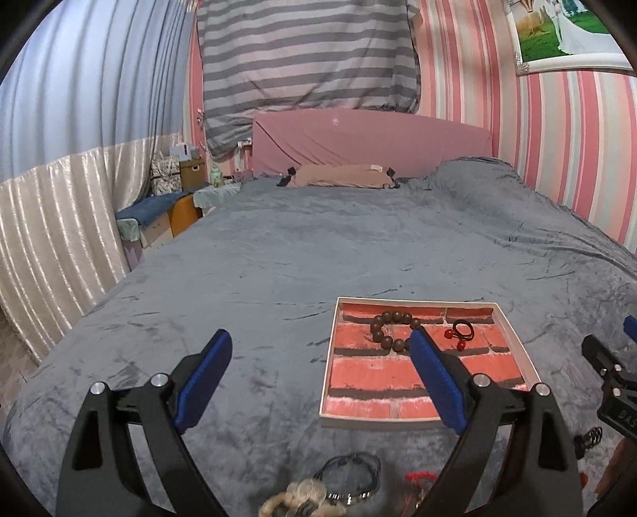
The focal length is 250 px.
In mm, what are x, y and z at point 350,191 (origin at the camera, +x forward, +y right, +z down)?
(1346, 178, -397)

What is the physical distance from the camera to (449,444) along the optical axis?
0.205 m

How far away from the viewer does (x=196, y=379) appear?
74 mm

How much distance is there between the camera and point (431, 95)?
1.524 metres

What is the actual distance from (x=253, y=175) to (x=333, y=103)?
87.2 cm

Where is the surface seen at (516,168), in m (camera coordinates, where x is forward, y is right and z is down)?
(1.294, 1.480, -0.691)

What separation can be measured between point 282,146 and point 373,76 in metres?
0.915

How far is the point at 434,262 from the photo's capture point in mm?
617

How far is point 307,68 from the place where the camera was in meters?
1.447

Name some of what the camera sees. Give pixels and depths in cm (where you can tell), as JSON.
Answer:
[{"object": "shallow white-rimmed tray", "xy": [327, 370], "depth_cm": 30.4}, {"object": "grey blanket", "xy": [319, 247], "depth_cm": 70.7}, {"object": "pink headboard", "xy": [370, 139], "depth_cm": 167.4}, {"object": "red string", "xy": [418, 477]}, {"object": "brown bead bracelet", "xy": [388, 328]}, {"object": "beige chain", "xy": [295, 501]}]

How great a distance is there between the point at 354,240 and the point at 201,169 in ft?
6.004

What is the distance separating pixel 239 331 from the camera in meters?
0.403

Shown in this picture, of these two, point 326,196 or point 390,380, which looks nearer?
point 390,380

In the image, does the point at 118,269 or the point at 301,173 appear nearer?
the point at 118,269

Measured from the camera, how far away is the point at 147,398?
0.057 metres

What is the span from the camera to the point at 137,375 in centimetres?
28.3

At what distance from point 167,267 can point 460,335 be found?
2.369 ft

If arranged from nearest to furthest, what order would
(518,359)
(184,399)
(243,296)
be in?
1. (184,399)
2. (518,359)
3. (243,296)
